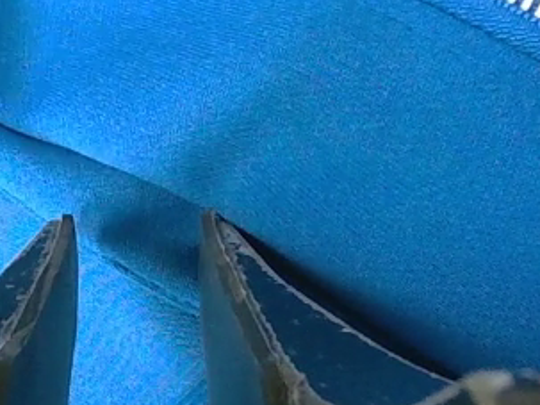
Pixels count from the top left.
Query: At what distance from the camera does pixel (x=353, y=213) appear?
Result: 13.8 cm
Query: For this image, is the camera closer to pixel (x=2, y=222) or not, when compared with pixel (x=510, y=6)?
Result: no
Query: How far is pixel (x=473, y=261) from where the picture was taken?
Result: 13.1 cm
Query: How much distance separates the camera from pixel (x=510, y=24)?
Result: 12.6 cm
